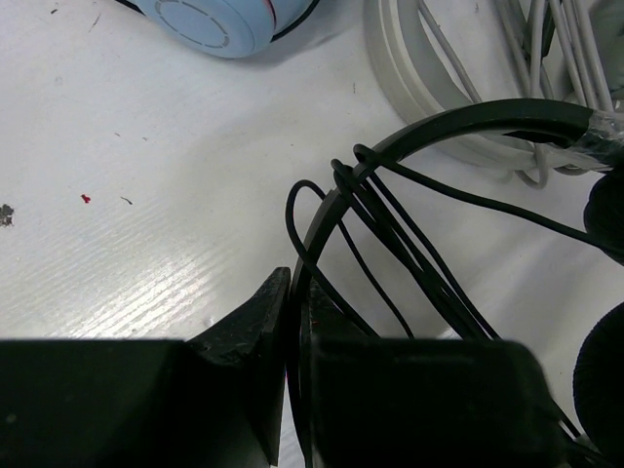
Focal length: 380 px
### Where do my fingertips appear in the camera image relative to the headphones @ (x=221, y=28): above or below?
Below.

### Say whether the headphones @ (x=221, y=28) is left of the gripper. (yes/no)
Yes.

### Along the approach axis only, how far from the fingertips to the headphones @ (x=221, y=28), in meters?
About 0.093m.

